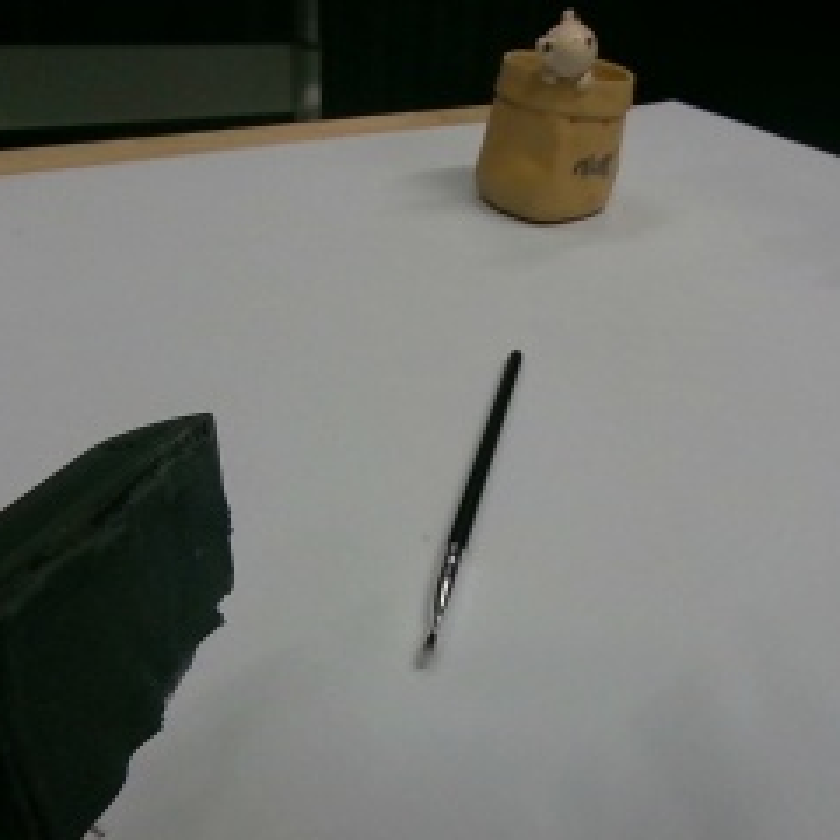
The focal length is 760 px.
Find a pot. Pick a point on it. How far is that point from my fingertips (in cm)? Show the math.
Where the fingertips would meet: at (593, 470), depth ≈ 11.4 cm
Pot: at (558, 138), depth ≈ 40.4 cm
Forward = object depth - fingertip depth = 40.4 - 11.4 = 29.0 cm
Right of the fingertips ≈ 0.6 cm
Down from the fingertips ≈ -15.8 cm
Straight-line distance = √(forward² + right² + down²) = √(29.0² + 0.6² + (-15.8)²) = 33.0 cm
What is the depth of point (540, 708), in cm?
17.7
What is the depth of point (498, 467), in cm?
24.7
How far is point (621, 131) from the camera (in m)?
0.43
